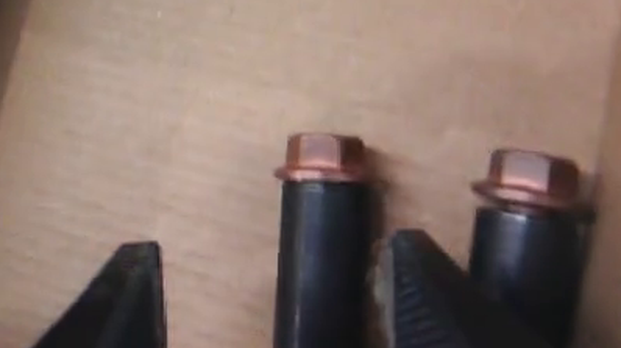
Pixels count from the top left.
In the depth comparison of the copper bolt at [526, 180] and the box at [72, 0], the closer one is the copper bolt.
